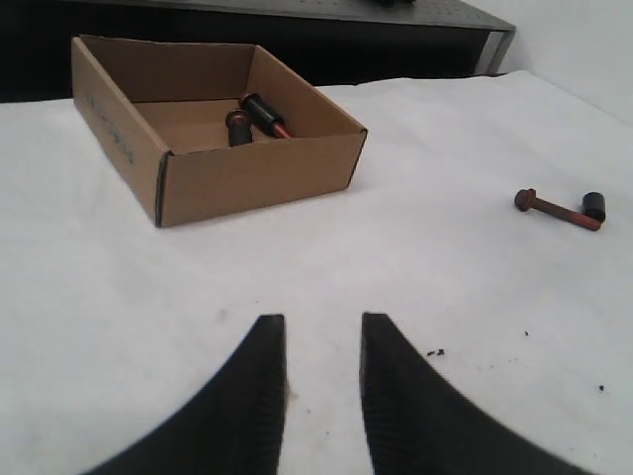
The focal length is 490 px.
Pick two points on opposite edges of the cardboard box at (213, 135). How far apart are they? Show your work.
Physical span: about 18.2 cm
Opposite edges: (92, 129), (363, 143)
Span in the image = sqrt((363 - 92)^2 + (143 - 129)^2) = 271 px
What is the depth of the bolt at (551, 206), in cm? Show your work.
Physical span: about 6.5 cm
Opposite edges: (516, 197), (590, 217)
Span in the image = sqrt((590 - 516)^2 + (217 - 197)^2) = 77 px
Depth = focal length * physical span / span in the image = 490 * 6.5 / 77 = 41.4 cm
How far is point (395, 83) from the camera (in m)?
0.589
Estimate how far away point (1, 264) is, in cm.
23.2
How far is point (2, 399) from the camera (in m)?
0.184
